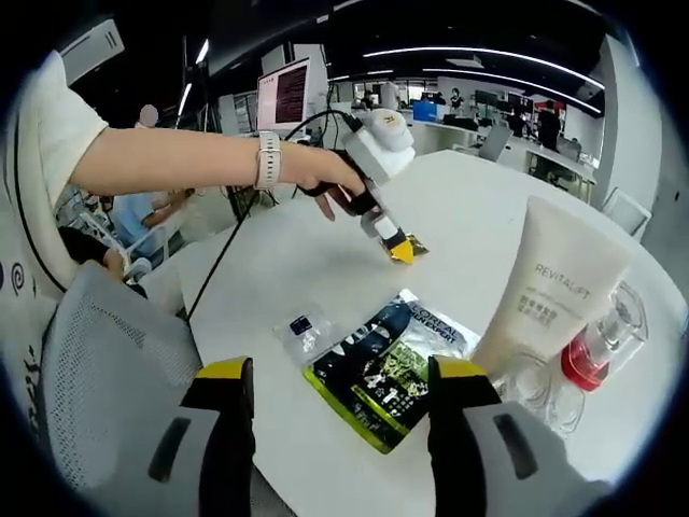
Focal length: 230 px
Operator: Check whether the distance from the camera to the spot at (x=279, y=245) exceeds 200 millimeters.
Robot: Yes.
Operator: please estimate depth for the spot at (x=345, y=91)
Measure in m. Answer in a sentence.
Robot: The z-distance from the camera to the spot at (x=345, y=91) is 4.521 meters.
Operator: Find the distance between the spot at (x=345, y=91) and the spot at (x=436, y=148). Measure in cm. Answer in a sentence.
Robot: Measured point to point, the spot at (x=345, y=91) and the spot at (x=436, y=148) are 373.6 centimeters apart.
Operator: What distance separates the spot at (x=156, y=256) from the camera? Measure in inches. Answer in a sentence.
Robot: The distance from the camera to the spot at (x=156, y=256) is 39.4 inches.
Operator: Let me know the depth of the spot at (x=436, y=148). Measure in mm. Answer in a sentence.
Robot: The camera is separated from the spot at (x=436, y=148) by 2327 millimeters.
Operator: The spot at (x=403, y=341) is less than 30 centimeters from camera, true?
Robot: Yes.
